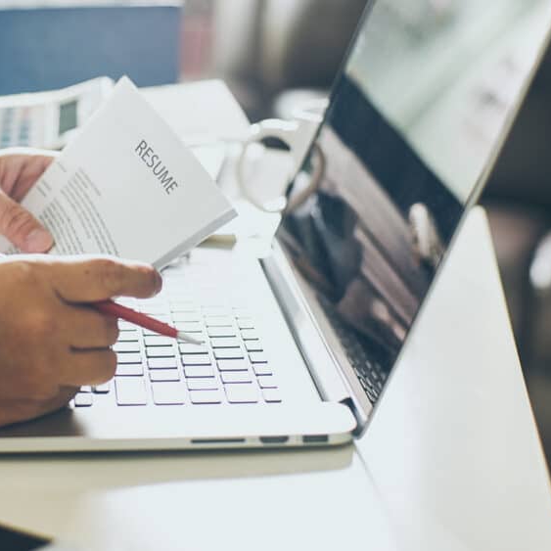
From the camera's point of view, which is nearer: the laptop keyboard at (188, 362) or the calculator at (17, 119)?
the laptop keyboard
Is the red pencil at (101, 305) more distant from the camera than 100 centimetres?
no
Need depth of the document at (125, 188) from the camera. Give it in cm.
82.9 centimetres
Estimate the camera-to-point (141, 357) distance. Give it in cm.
84.0 centimetres
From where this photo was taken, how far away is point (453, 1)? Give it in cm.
89.9 centimetres
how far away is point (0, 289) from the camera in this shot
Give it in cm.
73.7 centimetres
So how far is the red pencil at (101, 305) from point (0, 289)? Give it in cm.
5.7 centimetres
